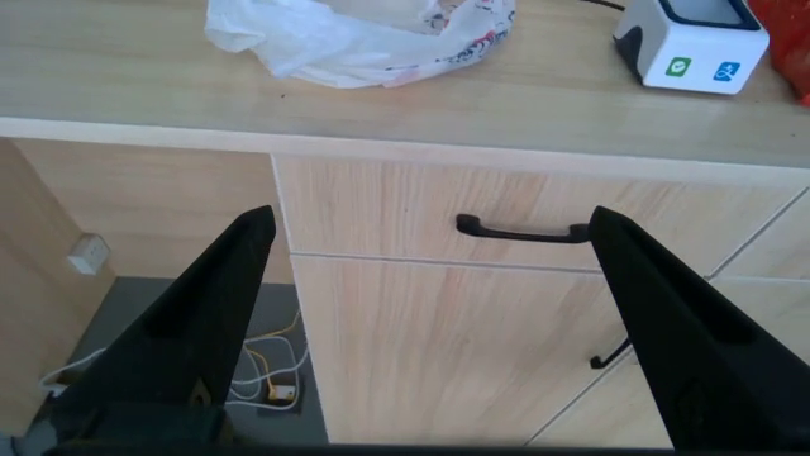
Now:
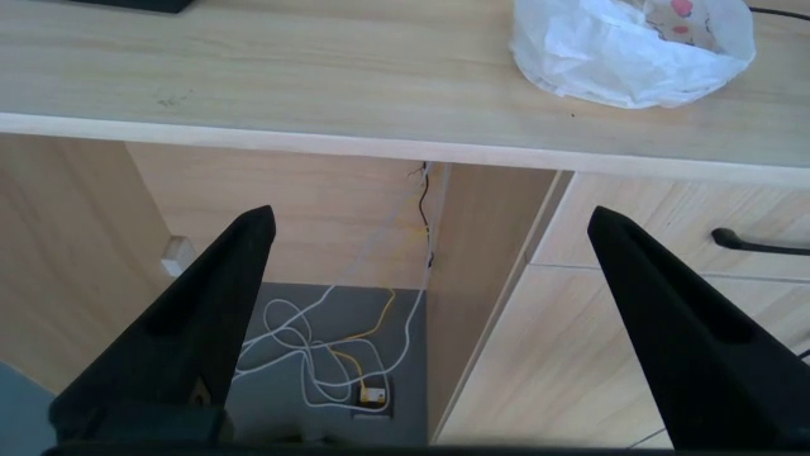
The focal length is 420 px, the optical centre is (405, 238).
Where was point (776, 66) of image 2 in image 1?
[560, 50]
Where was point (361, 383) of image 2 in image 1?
[268, 380]
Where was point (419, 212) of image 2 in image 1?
hidden
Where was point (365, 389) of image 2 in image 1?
[273, 386]
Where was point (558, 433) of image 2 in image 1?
[446, 432]
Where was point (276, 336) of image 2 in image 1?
hidden
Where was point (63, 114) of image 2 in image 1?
out of view
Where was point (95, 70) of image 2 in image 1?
out of view
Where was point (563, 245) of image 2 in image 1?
[312, 233]
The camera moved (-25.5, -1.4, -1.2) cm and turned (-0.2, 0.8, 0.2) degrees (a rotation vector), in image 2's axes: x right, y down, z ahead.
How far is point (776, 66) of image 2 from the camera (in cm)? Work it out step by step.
Same point in image 1: (560, 50)
Lens distortion: small
Corrected for the turn = (560, 50) rotated by (0.2, -0.8, -0.2) degrees = (553, 49)
Parallax in x = 553 - 776 = -223 px
Pixels from centre = 553 - 405 = 148 px
Depth = (focal length * move right - pixels from centre * move ahead) / parallax = (420 * (-25.5) - 148 * (-1.2)) / (-223) = (-10710 - (-177.6)) / (-223) = -10532.4 / (-223) = 47.2 cm
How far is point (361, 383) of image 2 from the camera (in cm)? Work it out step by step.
Same point in image 1: (268, 380)
Lens distortion: small
Corrected for the turn = (268, 380) rotated by (0.2, -0.8, -0.2) degrees = (262, 380)
Parallax in x = 262 - 361 = -99 px
Pixels from centre = 262 - 405 = -143 px
Depth = (focal length * move right - pixels from centre * move ahead) / parallax = (420 * (-25.5) - (-143) * (-1.2)) / (-99) = (-10710 - 171.6) / (-99) = -10881.6 / (-99) = 109.9 cm
